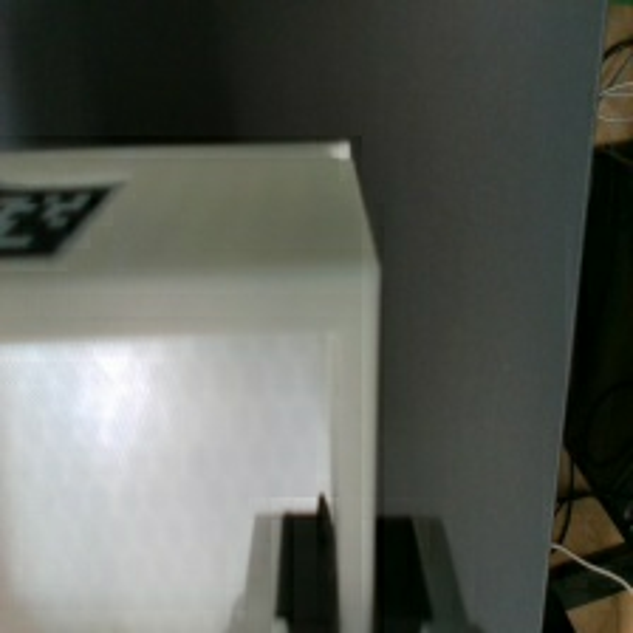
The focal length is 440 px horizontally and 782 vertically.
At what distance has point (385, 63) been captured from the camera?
13.4 cm

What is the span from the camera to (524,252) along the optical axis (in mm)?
154

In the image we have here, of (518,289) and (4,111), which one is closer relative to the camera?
(4,111)

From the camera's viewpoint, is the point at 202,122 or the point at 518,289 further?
the point at 518,289

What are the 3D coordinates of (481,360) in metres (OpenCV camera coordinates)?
(0.058, 0.010, 0.161)

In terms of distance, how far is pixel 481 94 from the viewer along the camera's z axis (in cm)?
14.0

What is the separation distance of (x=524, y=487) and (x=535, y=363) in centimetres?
3.0

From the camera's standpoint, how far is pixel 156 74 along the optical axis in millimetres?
126

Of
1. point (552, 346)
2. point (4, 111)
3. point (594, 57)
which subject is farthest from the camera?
point (552, 346)

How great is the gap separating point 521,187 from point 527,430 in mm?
54

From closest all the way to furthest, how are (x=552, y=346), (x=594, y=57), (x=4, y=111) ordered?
1. (x=4, y=111)
2. (x=594, y=57)
3. (x=552, y=346)

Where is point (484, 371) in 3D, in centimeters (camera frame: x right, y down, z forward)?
(5.9, 1.2, 16.2)

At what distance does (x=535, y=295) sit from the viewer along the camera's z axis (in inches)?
6.21

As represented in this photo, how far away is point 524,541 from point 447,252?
0.080 metres

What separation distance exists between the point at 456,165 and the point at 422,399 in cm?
4.8

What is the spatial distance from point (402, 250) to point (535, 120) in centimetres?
4.8

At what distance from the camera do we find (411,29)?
13.3 centimetres

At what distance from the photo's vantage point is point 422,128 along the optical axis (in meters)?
0.140

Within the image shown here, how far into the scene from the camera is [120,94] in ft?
0.412

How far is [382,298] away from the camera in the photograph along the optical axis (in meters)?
0.150

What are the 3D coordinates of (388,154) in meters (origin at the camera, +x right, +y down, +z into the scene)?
(0.021, -0.028, 0.140)

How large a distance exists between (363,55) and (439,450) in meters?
0.085
